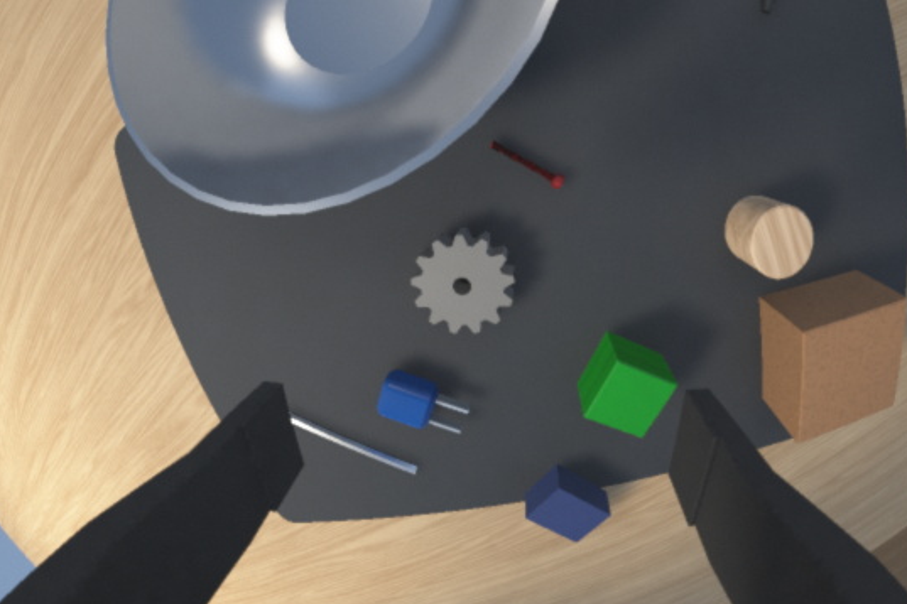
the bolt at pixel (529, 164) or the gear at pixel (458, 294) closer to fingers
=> the gear
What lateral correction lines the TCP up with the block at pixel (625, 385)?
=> right by 5.2 cm
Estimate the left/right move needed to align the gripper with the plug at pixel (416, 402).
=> left by 4.0 cm
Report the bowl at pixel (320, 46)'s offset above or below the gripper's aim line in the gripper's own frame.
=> up by 11.1 cm
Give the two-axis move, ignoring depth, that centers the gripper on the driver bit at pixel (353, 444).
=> left by 8.3 cm, down by 8.8 cm
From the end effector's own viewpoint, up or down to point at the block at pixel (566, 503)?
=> down
